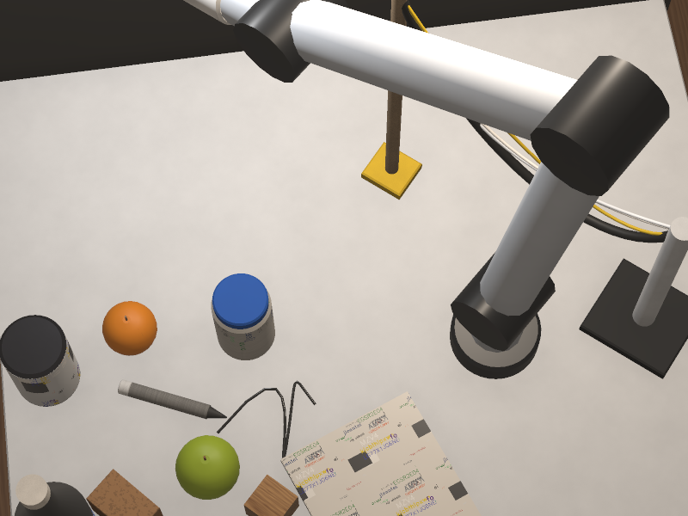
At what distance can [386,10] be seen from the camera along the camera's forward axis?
6.810 ft

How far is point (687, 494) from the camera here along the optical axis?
1902mm

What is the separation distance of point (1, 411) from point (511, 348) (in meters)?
1.11

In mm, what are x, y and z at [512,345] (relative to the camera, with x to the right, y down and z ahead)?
(190, 99, 1922)

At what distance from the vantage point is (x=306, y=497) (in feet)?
6.21

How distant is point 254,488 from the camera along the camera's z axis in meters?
1.91

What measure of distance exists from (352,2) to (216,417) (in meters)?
0.53

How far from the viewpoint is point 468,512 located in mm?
1885

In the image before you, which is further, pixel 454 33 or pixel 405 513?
pixel 454 33

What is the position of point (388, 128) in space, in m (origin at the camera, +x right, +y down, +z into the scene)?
(0.050, -0.147, 1.931)

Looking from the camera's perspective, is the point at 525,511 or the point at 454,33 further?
the point at 454,33

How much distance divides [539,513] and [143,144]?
0.65 metres

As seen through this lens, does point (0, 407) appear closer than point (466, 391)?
No

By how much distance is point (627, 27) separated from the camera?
2128mm

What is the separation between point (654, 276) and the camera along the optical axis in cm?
183.3

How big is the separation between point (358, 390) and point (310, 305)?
11.8 cm

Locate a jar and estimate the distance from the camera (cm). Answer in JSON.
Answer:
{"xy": [242, 316], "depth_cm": 186.0}

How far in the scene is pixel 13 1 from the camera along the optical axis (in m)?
1.94
